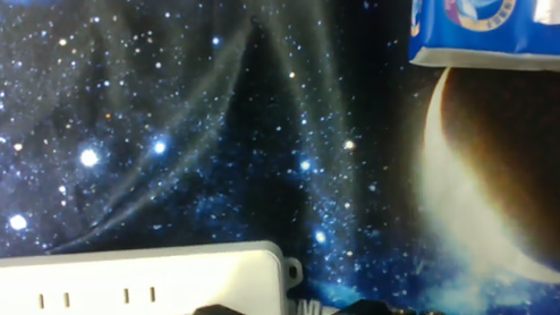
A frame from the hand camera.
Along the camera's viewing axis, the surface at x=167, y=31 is 27 cm out.
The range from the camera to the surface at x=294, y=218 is 27 cm.
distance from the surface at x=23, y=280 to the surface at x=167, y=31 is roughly 14 cm
